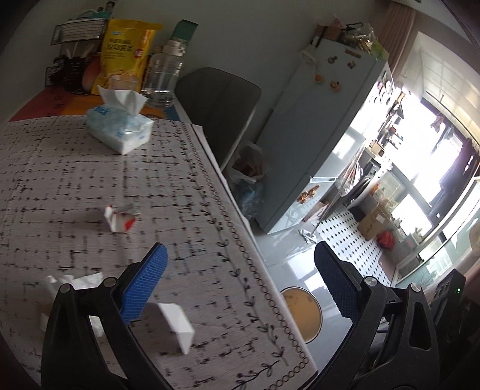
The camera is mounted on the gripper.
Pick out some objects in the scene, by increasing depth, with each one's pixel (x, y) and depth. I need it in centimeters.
1. white folded paper: [160, 327], 14.1 cm
2. red and white wrapper: [122, 219], 20.6 cm
3. tissue pack: [118, 123], 27.5 cm
4. clear plastic bottle: [164, 67], 44.6 cm
5. gray chair: [223, 103], 78.9 cm
6. gray refrigerator: [329, 108], 87.9 cm
7. cardboard box: [319, 208], 163.1 cm
8. cardboard box: [373, 224], 204.0 cm
9. red plastic bag: [386, 239], 207.0 cm

